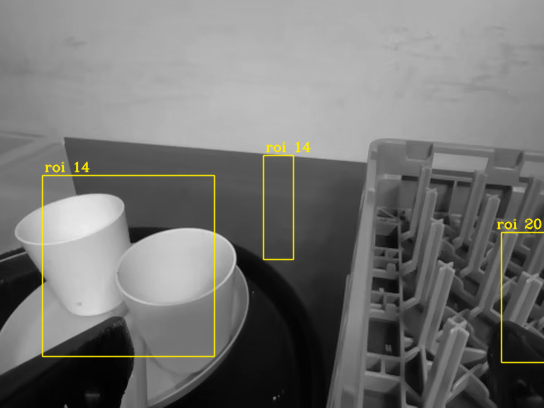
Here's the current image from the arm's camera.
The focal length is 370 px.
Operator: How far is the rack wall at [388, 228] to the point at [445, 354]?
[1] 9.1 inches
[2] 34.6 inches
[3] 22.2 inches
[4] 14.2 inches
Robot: 1
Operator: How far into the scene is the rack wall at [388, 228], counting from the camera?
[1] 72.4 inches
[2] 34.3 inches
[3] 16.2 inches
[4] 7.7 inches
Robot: 3
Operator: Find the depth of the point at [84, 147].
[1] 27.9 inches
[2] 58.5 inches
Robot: 1
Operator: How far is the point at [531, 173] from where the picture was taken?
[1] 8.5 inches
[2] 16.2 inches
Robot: 2
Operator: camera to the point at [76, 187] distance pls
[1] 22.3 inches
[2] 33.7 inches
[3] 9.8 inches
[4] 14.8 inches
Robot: 1
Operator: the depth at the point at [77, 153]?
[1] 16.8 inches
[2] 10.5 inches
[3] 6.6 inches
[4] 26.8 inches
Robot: 4
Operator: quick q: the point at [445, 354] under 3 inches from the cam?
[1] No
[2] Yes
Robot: 1
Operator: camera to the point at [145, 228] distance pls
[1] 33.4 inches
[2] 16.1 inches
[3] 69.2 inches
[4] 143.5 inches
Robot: 2
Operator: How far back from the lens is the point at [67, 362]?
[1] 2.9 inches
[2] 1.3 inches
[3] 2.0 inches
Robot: 1
